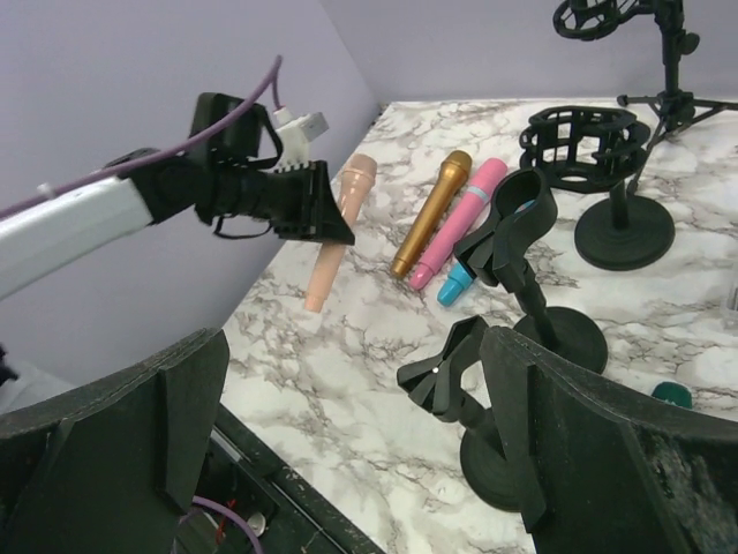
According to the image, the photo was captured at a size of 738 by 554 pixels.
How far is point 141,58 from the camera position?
0.683m

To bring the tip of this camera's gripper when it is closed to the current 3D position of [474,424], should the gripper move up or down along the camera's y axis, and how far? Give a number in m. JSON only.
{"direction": "down", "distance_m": 0.101}

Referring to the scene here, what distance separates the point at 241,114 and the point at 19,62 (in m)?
0.364

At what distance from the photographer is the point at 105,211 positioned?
1.345ft

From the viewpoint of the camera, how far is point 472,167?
0.756 m

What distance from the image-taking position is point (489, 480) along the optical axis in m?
0.469

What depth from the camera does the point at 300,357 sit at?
2.325 ft

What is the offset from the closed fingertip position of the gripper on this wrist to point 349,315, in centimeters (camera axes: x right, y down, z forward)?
(-2.8, 3.7, 55.7)

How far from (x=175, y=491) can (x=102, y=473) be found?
3.3 cm

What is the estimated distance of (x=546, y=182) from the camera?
35.5 centimetres

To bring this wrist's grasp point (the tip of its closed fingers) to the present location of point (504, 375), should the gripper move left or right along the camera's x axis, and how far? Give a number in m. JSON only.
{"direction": "right", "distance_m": 0.043}

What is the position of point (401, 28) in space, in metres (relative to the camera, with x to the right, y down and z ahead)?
(0.054, -0.458, 0.820)

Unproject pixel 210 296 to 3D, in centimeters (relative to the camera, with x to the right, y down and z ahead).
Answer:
(-30.7, 3.1, 85.7)

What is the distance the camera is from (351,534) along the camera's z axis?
51.8cm

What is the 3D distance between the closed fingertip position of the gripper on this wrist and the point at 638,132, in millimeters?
347

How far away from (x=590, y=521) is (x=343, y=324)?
0.631 m

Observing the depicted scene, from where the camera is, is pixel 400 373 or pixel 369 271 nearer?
pixel 400 373

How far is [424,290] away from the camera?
66.3 cm

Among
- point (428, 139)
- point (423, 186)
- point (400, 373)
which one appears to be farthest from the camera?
point (428, 139)

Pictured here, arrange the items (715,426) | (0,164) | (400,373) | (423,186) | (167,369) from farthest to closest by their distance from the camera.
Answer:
(423,186) > (0,164) > (400,373) > (167,369) > (715,426)

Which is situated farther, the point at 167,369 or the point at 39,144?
the point at 39,144

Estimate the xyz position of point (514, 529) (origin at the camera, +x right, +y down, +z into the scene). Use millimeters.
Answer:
(141, 246, 443)

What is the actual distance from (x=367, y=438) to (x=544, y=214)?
1.198 ft

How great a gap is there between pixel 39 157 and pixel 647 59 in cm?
85.9

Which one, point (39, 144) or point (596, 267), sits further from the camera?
point (39, 144)

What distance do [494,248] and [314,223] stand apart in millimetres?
267

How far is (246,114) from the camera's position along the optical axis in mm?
474
